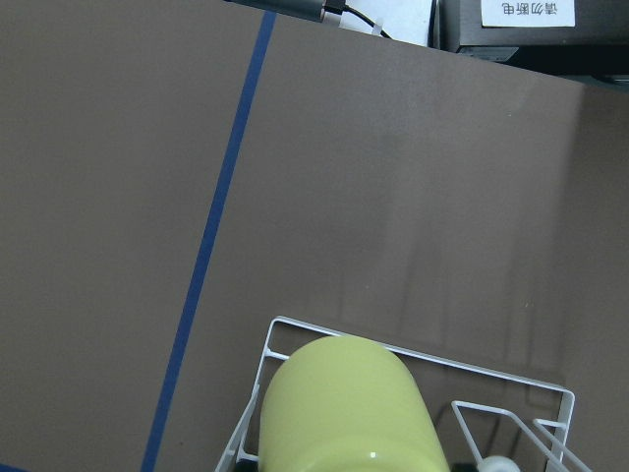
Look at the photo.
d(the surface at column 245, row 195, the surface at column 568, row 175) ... 249mm
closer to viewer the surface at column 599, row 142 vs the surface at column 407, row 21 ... the surface at column 599, row 142
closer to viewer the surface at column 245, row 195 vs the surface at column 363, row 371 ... the surface at column 363, row 371
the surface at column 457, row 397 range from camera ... 343mm
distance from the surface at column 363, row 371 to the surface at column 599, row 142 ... 300mm
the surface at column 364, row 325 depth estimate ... 347mm
